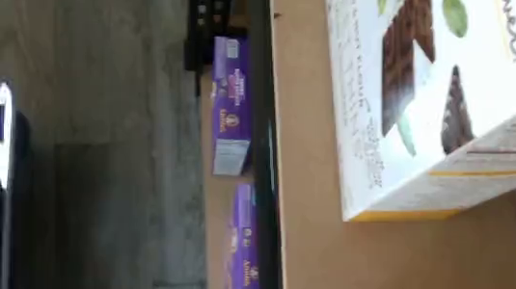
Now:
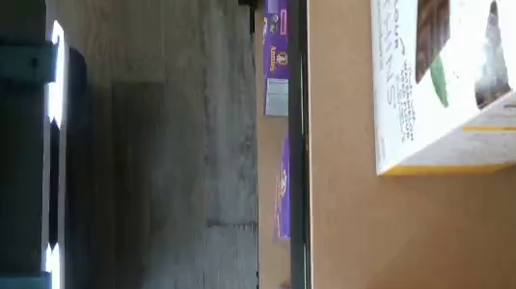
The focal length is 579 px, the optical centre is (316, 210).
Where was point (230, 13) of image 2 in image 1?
[176, 79]
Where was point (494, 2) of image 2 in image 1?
[456, 66]
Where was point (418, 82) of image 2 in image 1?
[384, 135]
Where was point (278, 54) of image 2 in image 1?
[227, 116]
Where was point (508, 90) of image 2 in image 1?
[472, 138]
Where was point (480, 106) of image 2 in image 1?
[447, 152]
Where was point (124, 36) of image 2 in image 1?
[69, 99]
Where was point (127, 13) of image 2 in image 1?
[72, 78]
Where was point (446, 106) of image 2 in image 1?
[413, 155]
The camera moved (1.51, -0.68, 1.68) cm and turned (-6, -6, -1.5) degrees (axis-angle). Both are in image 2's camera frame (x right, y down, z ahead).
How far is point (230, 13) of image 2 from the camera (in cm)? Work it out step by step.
Same point in image 1: (176, 79)
Lens distortion: small
Corrected for the turn = (176, 79) rotated by (6, 6, 1.5) degrees = (240, 14)
Disparity in x = 240 - 230 = 10 px
Pixels from centre = 240 - 316 = -76 px
Depth = (focal length * move right - pixels from centre * move ahead) / disparity = (579 * 1.51 - (-76) * 1.68) / 10 = (874.29 - (-127.68)) / 10 = 1001.97 / 10 = 100.2 cm
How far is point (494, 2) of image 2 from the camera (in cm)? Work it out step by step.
Same point in image 1: (456, 66)
Lens distortion: small
Corrected for the turn = (456, 66) rotated by (6, 6, 1.5) degrees = (533, -1)
Disparity in x = 533 - 494 = 39 px
Pixels from centre = 533 - 316 = 217 px
Depth = (focal length * move right - pixels from centre * move ahead) / disparity = (579 * 1.51 - 217 * 1.68) / 39 = (874.29 - 364.56) / 39 = 509.73 / 39 = 13.1 cm
